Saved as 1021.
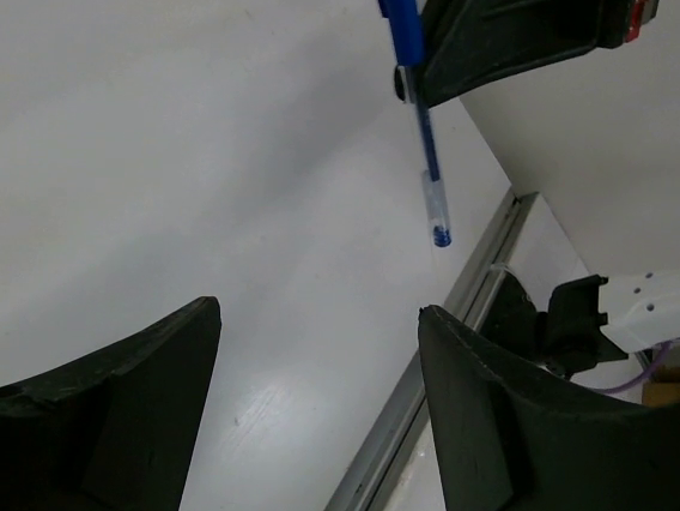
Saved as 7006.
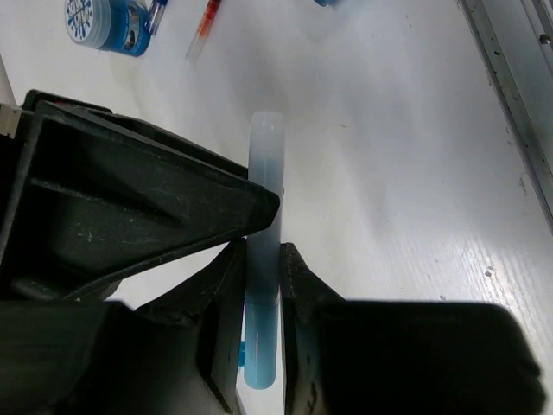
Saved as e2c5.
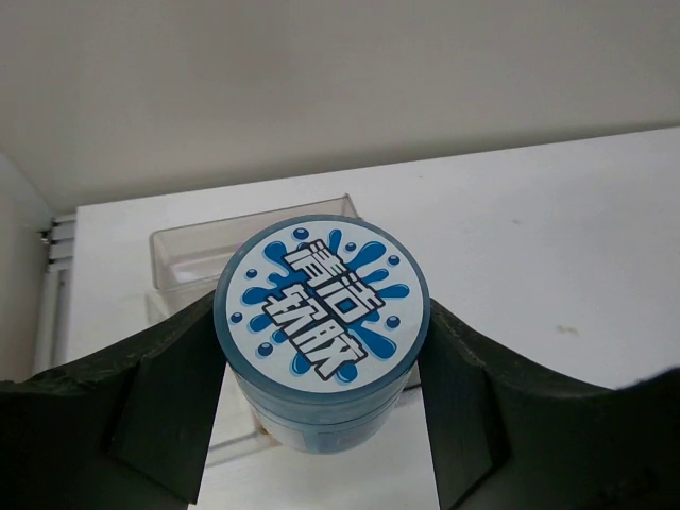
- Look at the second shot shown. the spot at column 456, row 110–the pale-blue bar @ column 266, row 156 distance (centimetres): 18.6
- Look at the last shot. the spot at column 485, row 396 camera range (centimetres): 7.7
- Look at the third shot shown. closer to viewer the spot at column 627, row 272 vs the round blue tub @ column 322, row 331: round blue tub @ column 322, row 331
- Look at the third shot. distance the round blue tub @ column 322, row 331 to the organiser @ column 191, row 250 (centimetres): 42.0
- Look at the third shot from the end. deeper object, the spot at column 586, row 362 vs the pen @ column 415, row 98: spot at column 586, row 362
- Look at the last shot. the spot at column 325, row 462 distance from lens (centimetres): 38.4
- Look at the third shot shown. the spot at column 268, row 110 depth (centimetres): 51.7
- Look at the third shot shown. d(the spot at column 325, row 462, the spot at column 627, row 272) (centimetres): 46.7
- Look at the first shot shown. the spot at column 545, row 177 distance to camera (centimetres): 74.2
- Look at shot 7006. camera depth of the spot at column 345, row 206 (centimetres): 30.5
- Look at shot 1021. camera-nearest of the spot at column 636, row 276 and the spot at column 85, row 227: spot at column 85, row 227
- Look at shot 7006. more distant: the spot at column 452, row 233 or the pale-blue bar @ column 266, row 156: spot at column 452, row 233
